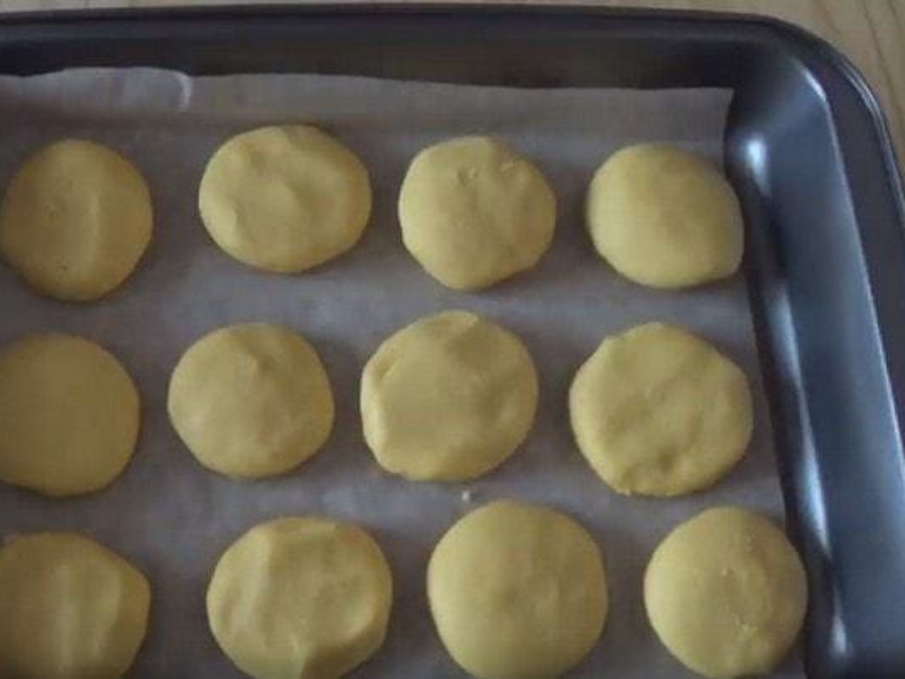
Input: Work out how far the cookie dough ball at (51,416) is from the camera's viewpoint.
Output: 0.623 m
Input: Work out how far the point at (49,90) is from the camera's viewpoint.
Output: 0.638 m
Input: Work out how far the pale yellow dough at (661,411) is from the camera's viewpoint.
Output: 0.626 m
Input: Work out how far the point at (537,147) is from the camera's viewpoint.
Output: 0.658 m
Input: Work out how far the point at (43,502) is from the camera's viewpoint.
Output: 0.623 m
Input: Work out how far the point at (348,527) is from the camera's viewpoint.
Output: 0.610 m
